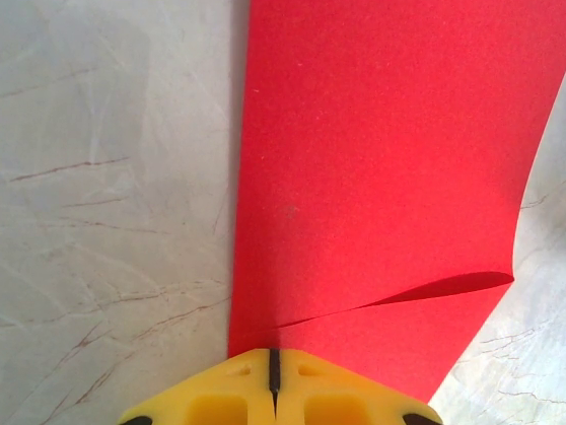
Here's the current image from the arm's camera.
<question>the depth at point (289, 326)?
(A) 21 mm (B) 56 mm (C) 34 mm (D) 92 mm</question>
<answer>(D) 92 mm</answer>
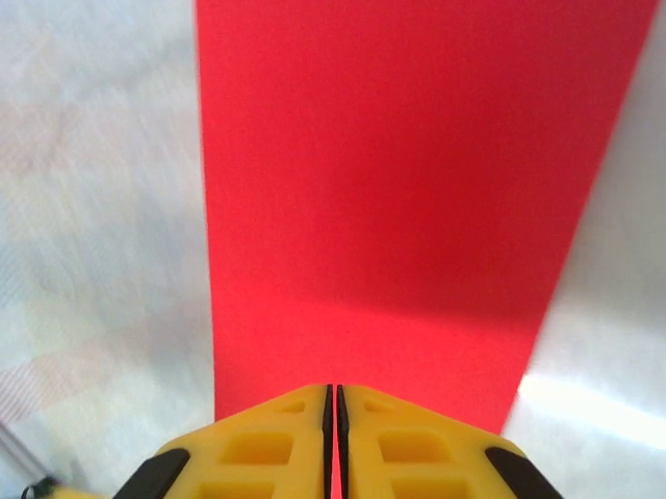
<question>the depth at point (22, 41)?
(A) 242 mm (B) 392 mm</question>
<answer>(A) 242 mm</answer>
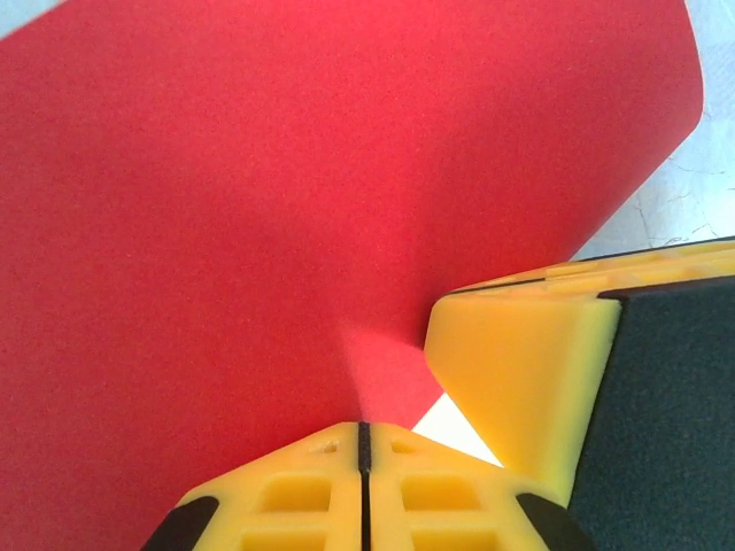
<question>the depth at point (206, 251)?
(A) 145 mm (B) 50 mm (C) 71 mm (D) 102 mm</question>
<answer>(C) 71 mm</answer>
